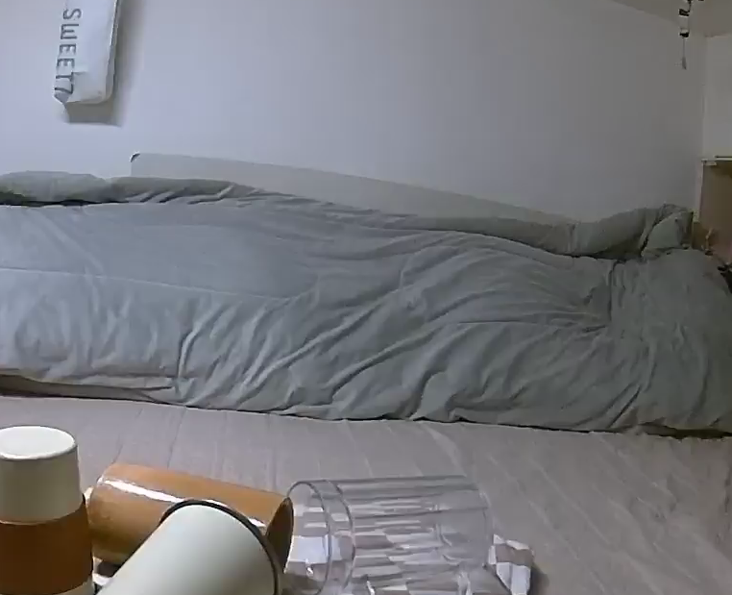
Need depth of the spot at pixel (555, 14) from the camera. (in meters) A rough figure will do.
Depth: 1.61 m.
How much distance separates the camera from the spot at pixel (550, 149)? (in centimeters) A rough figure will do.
The spot at pixel (550, 149) sits about 165 cm away.
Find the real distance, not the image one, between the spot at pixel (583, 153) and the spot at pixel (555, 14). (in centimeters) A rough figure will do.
It comes to 34 cm.
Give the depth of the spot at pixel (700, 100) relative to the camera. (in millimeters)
That's 1727 mm.
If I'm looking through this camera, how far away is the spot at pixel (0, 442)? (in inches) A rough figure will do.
Its depth is about 14 in.
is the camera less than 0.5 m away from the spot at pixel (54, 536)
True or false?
true
